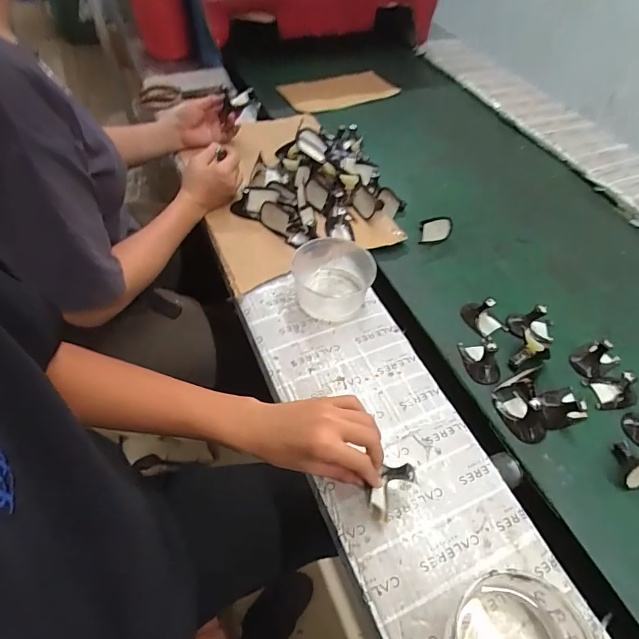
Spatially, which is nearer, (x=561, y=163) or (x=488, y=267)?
(x=488, y=267)

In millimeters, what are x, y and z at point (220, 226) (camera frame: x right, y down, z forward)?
(-172, -161, 754)

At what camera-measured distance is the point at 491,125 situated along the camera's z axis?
1.109 meters

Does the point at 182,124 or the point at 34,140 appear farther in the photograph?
the point at 182,124

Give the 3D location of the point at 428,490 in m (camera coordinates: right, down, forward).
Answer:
(0.122, 0.191, 0.473)

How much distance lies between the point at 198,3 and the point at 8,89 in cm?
100.2

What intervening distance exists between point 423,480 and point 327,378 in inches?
6.72

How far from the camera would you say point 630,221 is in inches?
33.12

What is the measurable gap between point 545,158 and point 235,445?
0.990 metres

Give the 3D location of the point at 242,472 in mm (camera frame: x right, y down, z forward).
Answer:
(-110, 218, 611)

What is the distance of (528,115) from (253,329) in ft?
3.204

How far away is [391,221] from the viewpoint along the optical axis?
772mm

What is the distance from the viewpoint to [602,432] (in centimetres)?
54.3

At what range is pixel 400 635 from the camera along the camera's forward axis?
392 mm

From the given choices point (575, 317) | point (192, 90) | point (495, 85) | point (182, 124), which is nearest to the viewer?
point (575, 317)

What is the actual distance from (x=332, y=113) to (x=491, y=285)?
2.339 feet

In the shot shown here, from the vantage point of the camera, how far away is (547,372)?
601 millimetres

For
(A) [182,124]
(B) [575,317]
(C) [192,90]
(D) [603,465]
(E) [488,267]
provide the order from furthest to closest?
(C) [192,90], (A) [182,124], (E) [488,267], (B) [575,317], (D) [603,465]

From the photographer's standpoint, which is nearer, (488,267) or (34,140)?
(34,140)

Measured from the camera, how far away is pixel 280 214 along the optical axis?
0.733 m

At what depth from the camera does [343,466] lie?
0.417 meters

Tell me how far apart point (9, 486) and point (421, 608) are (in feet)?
1.193

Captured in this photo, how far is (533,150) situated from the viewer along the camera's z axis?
1028 millimetres
